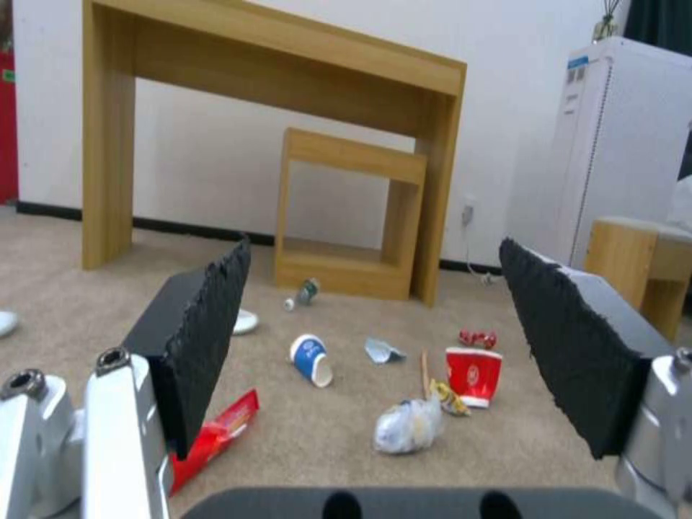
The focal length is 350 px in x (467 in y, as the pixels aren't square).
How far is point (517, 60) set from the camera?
2140 millimetres

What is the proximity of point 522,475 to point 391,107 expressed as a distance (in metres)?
1.341

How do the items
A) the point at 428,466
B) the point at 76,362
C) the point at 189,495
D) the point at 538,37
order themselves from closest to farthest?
1. the point at 189,495
2. the point at 428,466
3. the point at 76,362
4. the point at 538,37

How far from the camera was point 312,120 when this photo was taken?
1.944 metres

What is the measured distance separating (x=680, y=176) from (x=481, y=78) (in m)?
1.665

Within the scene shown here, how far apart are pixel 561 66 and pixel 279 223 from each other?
201.0cm

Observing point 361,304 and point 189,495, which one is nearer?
point 189,495

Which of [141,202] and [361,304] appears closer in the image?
[361,304]

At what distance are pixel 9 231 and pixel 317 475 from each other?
1647 millimetres

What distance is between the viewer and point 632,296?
1.352 meters

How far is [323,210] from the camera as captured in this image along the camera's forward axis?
2014 millimetres

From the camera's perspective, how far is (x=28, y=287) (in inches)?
41.01

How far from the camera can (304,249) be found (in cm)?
161.1

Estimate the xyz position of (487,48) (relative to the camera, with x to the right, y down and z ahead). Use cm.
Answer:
(85.5, -97.1, 209.0)

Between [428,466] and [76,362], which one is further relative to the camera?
[76,362]

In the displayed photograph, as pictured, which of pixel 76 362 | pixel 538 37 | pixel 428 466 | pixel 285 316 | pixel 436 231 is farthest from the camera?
pixel 538 37

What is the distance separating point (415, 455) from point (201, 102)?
1.707 metres

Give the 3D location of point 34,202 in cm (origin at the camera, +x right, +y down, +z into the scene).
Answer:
(-154.3, -21.5, 168.8)

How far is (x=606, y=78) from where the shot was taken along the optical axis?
161.2 centimetres

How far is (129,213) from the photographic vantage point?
1542 mm

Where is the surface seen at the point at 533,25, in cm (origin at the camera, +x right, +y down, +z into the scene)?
(115.5, -109.9, 212.7)

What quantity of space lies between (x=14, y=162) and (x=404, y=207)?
1967 millimetres

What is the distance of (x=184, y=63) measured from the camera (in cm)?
149.0
